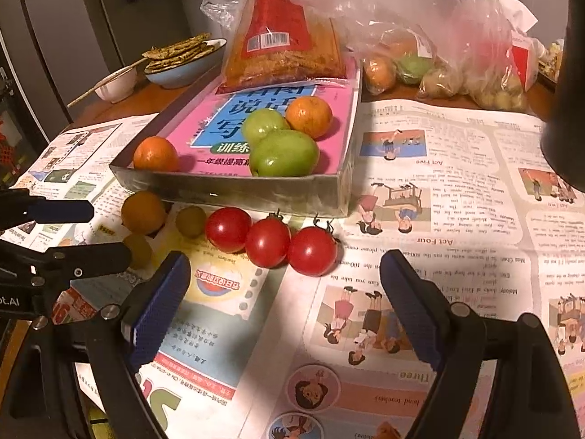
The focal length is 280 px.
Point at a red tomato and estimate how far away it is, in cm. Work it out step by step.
Location: (228, 224)
Edges: (219, 249), (234, 207)
Size in pixels = sqrt((234 - 219)**2 + (249 - 207)**2) = 45 px
Actual size ~ 3.0 cm
Distance from the camera = focal length * actual size / size in pixels = 280 * 3.0 / 45 = 18.7 cm
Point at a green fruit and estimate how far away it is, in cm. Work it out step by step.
Location: (285, 153)
Edges: (250, 153), (319, 153)
Size in pixels = 319 - 250 = 69 px
Actual size ~ 4.9 cm
Distance from the camera = focal length * actual size / size in pixels = 280 * 4.9 / 69 = 19.9 cm
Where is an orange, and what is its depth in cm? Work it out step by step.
Location: (308, 114)
Edges: (289, 104), (330, 125)
Size in pixels = sqrt((330 - 289)**2 + (125 - 104)**2) = 46 px
Actual size ~ 4.1 cm
Distance from the camera = focal length * actual size / size in pixels = 280 * 4.1 / 46 = 25.0 cm
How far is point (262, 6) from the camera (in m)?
0.334
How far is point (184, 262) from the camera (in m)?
0.109
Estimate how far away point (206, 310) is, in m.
0.156
